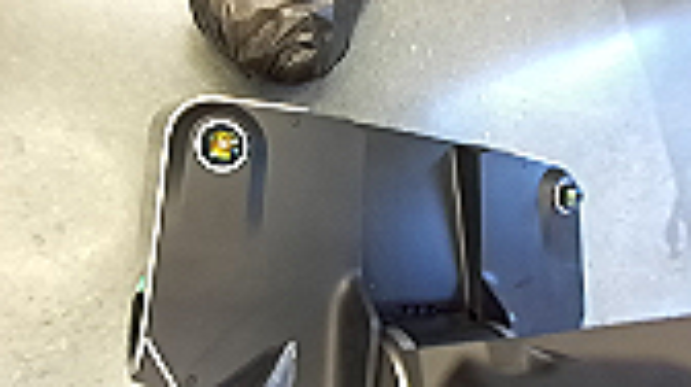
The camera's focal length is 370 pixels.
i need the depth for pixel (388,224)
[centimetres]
52.4 centimetres
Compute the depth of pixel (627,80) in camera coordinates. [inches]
46.9 inches
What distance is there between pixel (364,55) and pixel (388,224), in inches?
17.0 inches
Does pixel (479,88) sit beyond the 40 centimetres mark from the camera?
yes
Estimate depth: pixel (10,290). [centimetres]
56.7 centimetres
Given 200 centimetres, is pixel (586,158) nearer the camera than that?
yes
